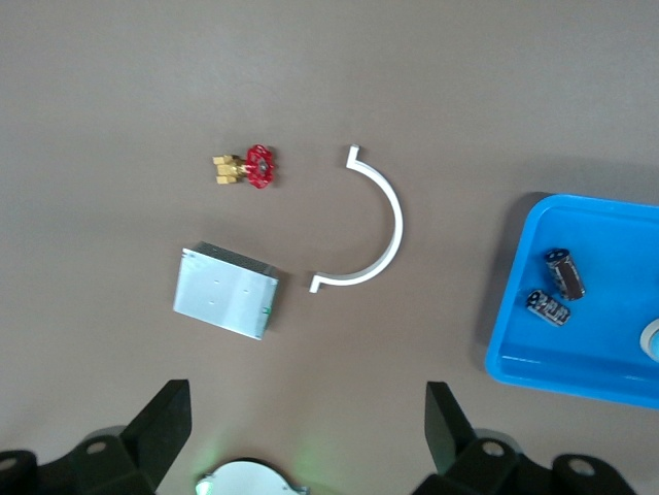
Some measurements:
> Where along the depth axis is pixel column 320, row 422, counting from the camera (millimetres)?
636 millimetres
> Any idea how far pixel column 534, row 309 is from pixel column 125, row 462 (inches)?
20.1 inches
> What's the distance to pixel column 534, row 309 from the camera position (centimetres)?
50.4 centimetres
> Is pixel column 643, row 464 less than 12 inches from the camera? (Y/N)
N
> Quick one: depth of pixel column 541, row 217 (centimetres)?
49.2 centimetres
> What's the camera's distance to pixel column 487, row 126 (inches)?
18.4 inches
